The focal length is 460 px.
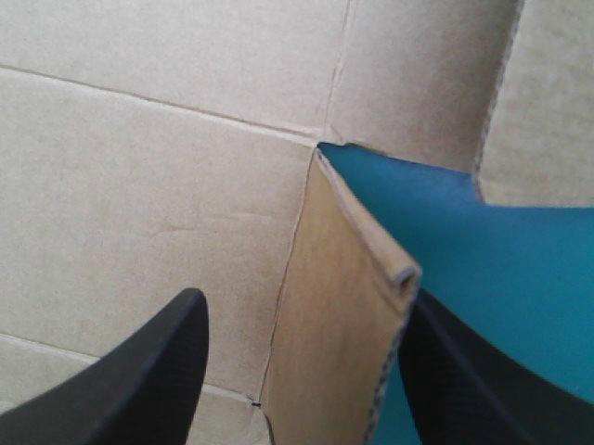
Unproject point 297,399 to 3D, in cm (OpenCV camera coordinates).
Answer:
(0.0, 5.2, 12.0)

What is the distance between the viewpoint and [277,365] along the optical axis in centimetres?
15.1

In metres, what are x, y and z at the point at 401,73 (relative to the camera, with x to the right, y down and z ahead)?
(0.033, -0.040, 0.143)

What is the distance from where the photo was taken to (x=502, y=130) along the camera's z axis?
3.25 inches

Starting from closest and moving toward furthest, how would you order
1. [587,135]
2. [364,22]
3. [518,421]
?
1. [518,421]
2. [587,135]
3. [364,22]

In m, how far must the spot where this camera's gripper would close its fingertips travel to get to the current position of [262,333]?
0.048

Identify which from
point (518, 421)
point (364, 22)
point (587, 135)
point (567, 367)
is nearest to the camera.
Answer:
point (518, 421)

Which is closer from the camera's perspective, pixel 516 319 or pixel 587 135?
pixel 587 135

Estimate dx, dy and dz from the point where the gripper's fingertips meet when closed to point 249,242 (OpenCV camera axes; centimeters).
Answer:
(-1.8, -1.8, 3.6)

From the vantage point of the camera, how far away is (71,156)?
0.517ft

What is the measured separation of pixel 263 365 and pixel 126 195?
0.078m

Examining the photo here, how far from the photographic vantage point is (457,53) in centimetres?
14.0

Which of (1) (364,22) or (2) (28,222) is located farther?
(2) (28,222)

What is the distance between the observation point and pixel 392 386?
0.551ft

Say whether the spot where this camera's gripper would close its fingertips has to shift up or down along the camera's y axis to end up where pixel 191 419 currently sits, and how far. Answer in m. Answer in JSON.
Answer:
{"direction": "down", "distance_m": 0.019}

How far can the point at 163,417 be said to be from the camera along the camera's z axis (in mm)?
88

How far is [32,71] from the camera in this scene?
0.153 m

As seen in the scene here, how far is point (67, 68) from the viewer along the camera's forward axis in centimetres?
15.1

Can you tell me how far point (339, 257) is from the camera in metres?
0.103

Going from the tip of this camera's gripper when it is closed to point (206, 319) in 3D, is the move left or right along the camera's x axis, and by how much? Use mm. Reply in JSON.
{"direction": "left", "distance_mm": 25}

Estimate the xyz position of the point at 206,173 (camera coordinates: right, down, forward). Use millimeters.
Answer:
(-30, -9, 155)

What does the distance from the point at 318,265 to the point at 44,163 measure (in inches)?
4.11

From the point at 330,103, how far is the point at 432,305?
0.234ft

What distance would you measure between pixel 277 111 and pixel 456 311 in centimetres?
9.1

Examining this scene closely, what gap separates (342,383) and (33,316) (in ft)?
0.447

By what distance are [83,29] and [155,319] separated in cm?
10.2

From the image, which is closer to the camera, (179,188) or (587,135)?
(587,135)
